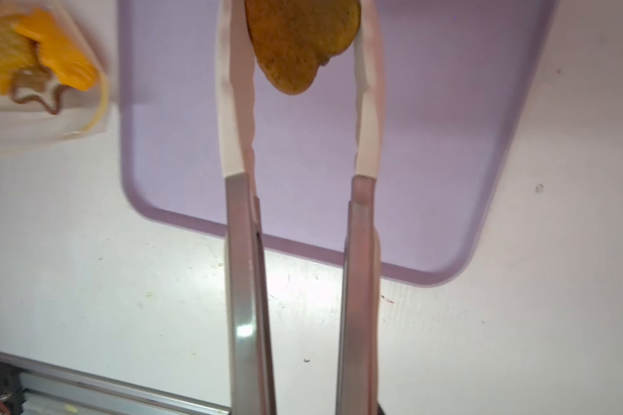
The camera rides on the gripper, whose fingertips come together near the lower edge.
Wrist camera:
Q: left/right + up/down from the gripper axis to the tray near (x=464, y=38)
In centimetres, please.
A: The gripper should go 10.8 cm to the right and 11.8 cm up.
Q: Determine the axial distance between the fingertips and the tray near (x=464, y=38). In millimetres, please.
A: 179 mm in the pointing direction.
